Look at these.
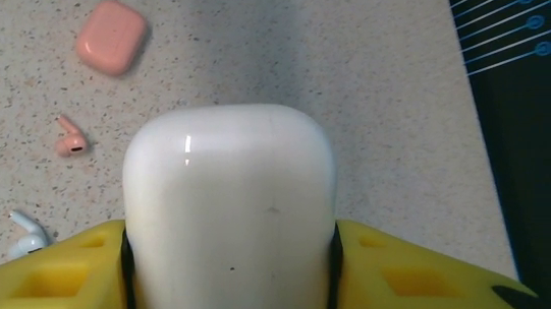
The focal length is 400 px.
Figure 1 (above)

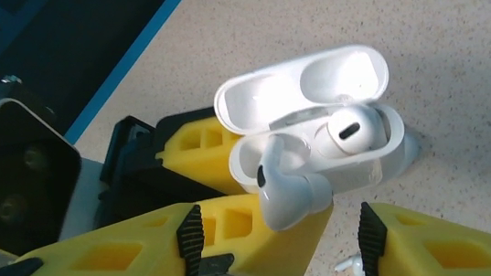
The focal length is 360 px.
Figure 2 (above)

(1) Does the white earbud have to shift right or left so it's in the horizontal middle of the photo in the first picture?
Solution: right
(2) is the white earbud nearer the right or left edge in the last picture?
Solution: right
